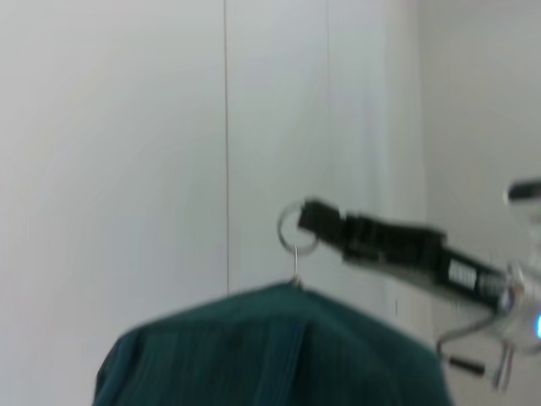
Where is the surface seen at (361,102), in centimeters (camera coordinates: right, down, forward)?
(21.8, -23.3, 116.9)

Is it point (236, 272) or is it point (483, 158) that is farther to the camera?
point (483, 158)

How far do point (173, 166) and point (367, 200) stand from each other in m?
0.629

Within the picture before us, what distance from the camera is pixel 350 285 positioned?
1.044 m

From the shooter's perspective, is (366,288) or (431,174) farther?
(431,174)

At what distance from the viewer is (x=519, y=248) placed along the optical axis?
1434 millimetres

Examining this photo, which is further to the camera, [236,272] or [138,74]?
[236,272]

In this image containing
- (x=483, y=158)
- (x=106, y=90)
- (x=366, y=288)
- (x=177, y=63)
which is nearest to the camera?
(x=106, y=90)

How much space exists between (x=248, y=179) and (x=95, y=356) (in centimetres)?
34.4

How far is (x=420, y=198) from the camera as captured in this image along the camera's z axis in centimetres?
152.1

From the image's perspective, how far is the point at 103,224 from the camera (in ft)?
1.738

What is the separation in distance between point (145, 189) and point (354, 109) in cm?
66.8

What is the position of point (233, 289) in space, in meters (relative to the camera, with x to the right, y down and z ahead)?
(-0.043, 0.116, 0.707)

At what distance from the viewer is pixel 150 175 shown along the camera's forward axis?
0.591 meters

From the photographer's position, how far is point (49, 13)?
0.498m

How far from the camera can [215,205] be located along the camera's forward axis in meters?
0.687

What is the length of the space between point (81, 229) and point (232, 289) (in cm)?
25.9

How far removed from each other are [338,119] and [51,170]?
684 mm

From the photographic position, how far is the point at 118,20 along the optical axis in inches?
22.56

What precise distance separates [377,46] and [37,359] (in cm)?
110.4

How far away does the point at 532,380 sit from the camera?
138.6cm

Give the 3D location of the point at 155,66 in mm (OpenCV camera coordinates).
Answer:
(-130, -166, 615)

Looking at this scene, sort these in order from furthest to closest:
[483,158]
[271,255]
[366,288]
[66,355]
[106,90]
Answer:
[483,158]
[366,288]
[271,255]
[106,90]
[66,355]
